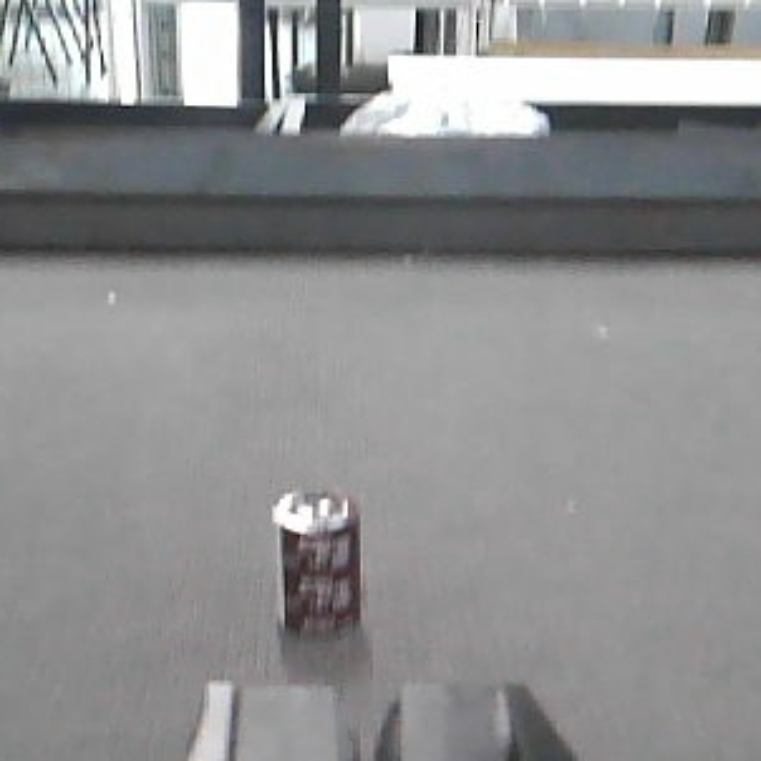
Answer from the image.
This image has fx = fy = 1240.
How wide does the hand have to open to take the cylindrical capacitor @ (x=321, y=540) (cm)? approximately 2.8 cm
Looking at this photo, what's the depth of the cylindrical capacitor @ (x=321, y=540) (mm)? approximately 427 mm
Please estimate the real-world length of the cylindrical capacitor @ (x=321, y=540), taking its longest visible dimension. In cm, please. approximately 5.0 cm
